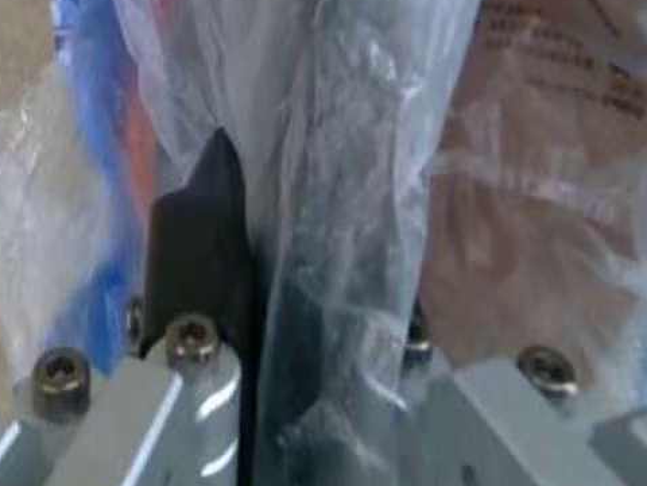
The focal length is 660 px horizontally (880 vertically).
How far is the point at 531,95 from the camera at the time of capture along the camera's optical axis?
0.228m

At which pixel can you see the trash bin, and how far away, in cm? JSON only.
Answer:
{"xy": [573, 103], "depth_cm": 22.7}

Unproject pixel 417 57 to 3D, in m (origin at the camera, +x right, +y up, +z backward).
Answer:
(0.013, 0.020, -0.096)

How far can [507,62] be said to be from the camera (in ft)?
0.746

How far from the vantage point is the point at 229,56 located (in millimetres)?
119

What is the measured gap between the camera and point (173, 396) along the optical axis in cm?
8.3

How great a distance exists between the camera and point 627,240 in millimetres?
224

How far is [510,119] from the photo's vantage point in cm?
22.9

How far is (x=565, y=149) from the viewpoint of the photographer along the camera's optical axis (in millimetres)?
228

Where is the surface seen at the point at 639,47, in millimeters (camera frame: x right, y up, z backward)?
(96, 46, -222)

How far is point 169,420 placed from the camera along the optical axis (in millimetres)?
81
